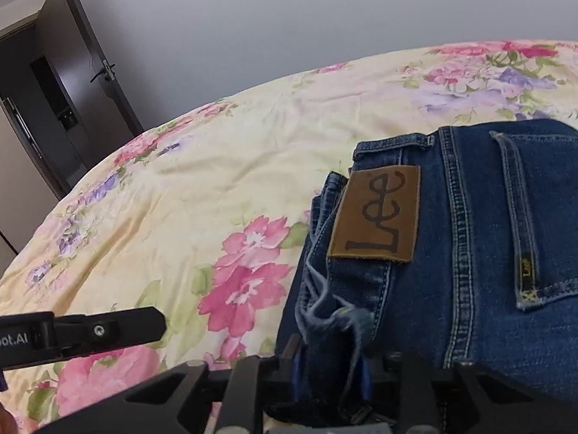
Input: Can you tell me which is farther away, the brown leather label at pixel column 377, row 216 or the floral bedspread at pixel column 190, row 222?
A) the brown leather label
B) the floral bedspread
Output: B)
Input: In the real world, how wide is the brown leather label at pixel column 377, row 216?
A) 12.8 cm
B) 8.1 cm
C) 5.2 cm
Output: C)
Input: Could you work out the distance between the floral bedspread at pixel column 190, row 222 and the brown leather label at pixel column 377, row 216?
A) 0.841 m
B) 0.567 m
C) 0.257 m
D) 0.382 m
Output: C)
